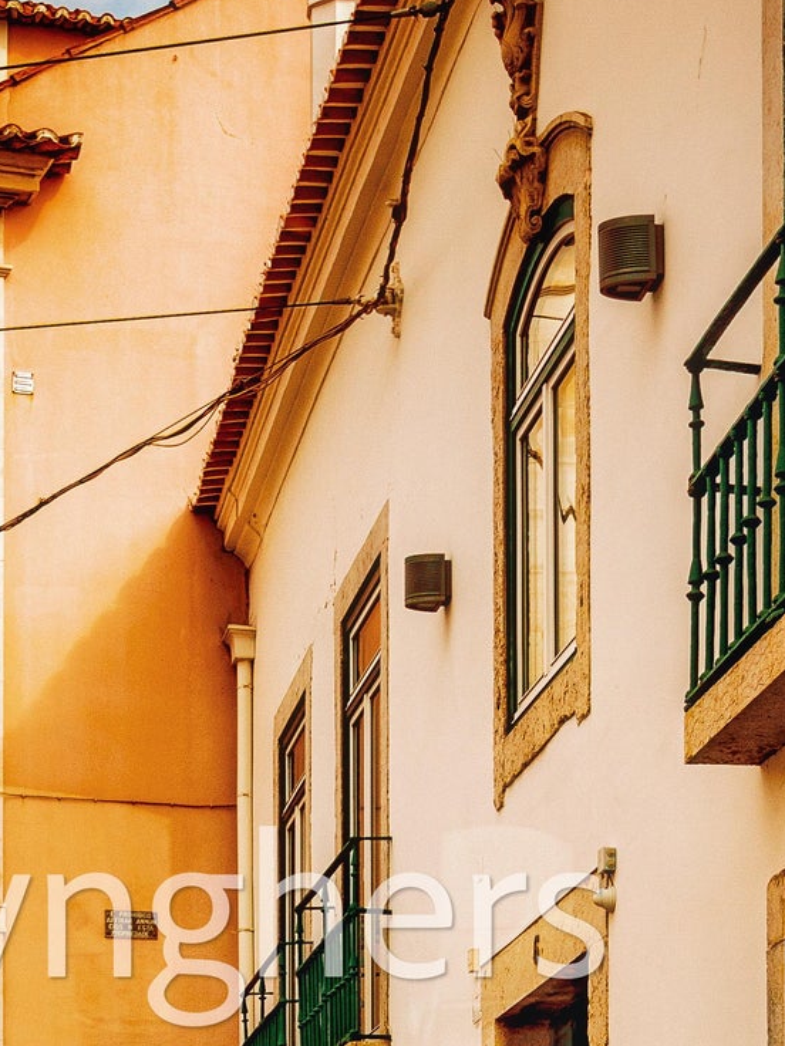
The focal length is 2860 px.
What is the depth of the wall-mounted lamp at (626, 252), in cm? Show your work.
Endpoints: (630, 214), (630, 301)
Real size ≈ 25.9 cm
Apparent size = 301 - 214 = 87 px
Depth = focal length * real size / apparent size = 2860 * 25.9 / 87 = 851.4 cm
